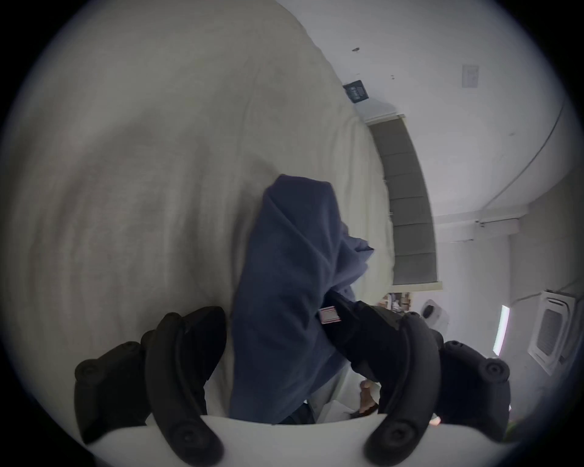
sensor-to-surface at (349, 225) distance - 31.3 cm.
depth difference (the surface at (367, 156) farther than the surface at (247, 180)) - 50.5 cm.
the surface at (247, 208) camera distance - 11.1 cm.
